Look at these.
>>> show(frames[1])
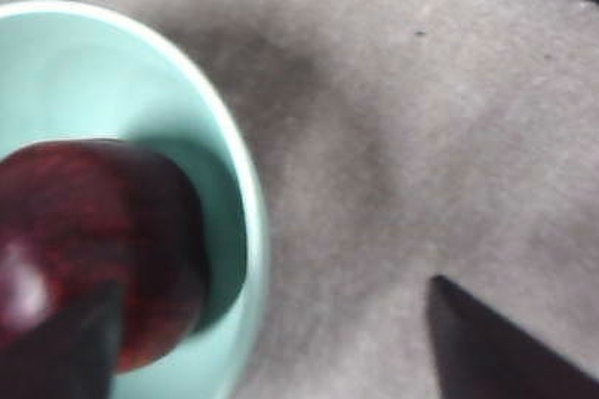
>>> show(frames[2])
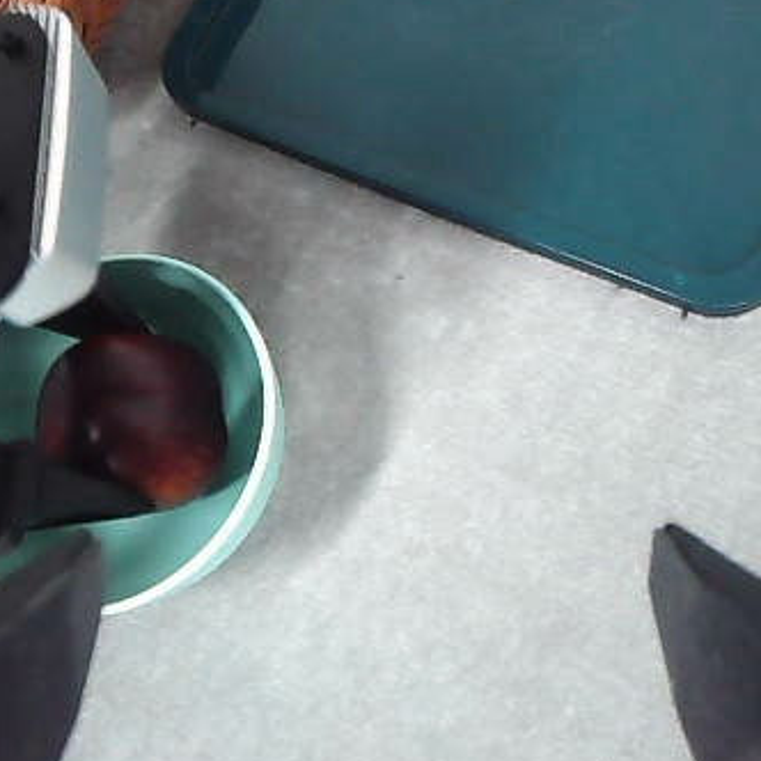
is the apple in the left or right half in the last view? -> Left
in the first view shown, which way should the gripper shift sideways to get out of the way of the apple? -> Right
